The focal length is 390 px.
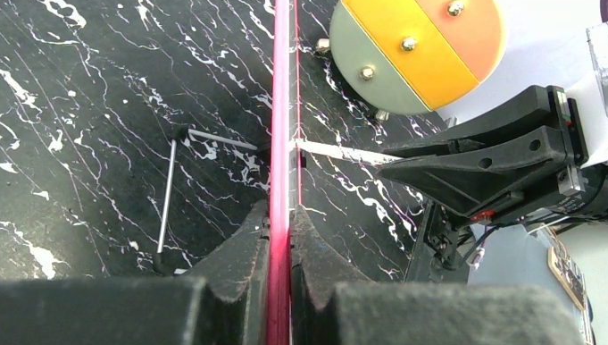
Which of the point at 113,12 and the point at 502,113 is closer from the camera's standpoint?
the point at 502,113

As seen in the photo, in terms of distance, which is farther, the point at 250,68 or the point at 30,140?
the point at 250,68

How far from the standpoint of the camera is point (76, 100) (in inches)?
13.61

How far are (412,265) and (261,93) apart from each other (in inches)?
13.11

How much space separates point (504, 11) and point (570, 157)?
339mm

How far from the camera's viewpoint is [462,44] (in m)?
0.533

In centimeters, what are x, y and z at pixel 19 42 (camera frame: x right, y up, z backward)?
(-25.8, 11.8, -33.1)

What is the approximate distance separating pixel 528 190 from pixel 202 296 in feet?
0.963

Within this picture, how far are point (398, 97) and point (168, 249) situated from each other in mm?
425

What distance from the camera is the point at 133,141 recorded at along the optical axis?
368mm

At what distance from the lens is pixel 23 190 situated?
11.46 inches

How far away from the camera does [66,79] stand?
1.138 ft

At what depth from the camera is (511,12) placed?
2.373 ft

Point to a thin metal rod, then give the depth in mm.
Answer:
[168,192], 370 mm

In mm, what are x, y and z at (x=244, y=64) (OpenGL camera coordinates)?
(-81, 145, -513)

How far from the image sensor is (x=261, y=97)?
512 millimetres

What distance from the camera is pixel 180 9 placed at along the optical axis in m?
0.477

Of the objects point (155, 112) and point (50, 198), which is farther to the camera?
point (155, 112)
